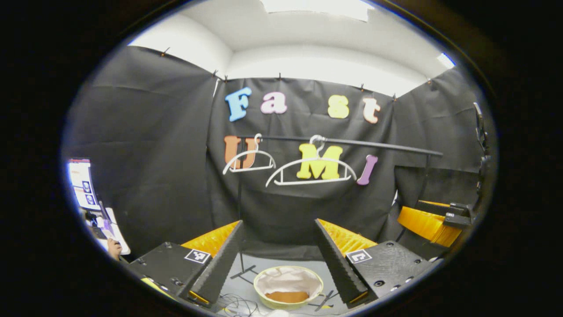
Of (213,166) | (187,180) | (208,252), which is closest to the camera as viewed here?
(208,252)

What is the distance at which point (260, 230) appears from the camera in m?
1.097

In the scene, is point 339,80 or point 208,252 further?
point 339,80

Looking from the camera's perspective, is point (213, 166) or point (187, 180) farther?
point (213, 166)

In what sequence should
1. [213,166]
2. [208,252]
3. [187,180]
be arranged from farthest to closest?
[213,166] > [187,180] > [208,252]

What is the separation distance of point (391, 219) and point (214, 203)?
5.006ft

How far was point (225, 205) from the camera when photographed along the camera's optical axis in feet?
3.742

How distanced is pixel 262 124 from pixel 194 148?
22.83 inches

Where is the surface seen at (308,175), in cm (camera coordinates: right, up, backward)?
(20.2, -11.7, -99.1)

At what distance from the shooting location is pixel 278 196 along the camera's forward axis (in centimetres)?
104.9

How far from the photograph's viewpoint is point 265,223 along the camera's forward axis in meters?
1.082

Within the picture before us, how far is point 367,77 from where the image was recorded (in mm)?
1186

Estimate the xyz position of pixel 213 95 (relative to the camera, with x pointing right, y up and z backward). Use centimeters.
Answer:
(-60.0, 67.4, -105.3)

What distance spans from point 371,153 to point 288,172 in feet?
2.227

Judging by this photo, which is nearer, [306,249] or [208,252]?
[208,252]

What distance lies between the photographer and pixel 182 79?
0.681 meters

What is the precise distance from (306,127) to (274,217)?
846 mm

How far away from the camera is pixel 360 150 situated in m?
0.941

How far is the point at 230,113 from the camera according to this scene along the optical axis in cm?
109.1

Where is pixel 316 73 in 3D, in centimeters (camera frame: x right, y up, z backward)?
(41.6, 111.5, -126.2)

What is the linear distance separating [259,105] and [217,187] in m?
0.875

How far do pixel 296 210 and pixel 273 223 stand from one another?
236 millimetres

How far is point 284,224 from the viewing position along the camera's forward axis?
105.4 cm
